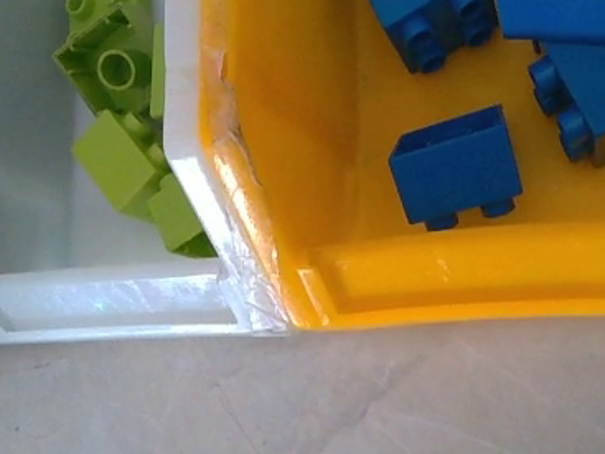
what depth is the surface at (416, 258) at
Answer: 6.3 inches
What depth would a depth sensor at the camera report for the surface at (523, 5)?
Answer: 6.1 inches
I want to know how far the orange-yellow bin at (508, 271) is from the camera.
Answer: 6.0 inches
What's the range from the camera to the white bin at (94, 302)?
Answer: 8.1 inches
